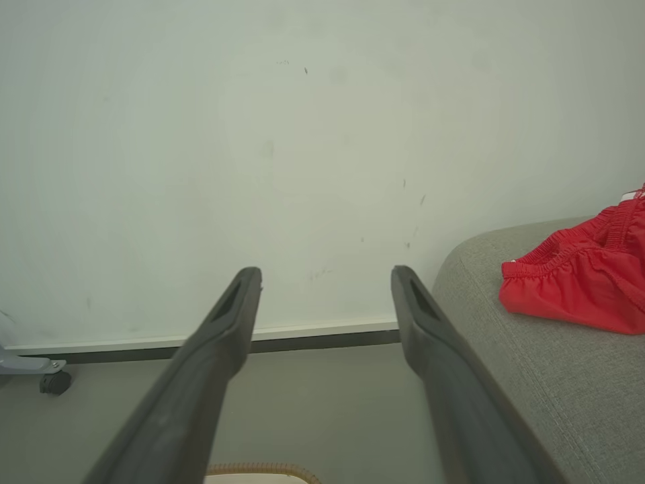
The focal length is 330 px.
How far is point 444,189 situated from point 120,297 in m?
0.75

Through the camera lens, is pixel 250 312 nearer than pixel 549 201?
Yes

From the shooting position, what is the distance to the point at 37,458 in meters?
0.62

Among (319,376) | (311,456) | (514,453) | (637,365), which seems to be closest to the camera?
(514,453)

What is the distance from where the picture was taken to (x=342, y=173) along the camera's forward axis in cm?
60.2

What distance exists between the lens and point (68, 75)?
1.894ft

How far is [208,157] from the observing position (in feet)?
2.02

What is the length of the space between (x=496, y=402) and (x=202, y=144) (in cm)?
63.5

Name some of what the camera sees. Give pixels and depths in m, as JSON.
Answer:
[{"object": "red garment", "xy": [639, 276], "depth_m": 0.261}]

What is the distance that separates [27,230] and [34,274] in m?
0.12

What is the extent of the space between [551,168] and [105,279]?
3.118 feet

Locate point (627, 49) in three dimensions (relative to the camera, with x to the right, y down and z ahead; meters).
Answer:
(0.470, -0.300, 0.474)

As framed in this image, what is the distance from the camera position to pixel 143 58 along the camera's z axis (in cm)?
55.6

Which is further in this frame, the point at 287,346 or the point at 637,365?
the point at 287,346

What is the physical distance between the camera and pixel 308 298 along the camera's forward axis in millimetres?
722

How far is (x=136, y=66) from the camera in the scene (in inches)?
22.16

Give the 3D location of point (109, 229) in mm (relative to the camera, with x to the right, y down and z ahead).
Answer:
(-447, -25, 693)

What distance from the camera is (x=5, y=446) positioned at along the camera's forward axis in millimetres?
655
